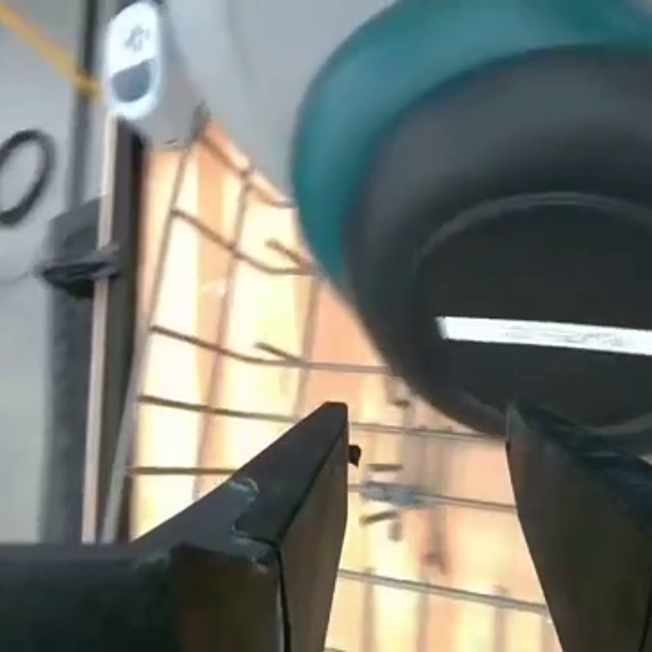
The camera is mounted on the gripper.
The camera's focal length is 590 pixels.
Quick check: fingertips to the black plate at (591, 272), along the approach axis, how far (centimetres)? 10.4
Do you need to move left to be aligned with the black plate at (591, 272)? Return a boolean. False
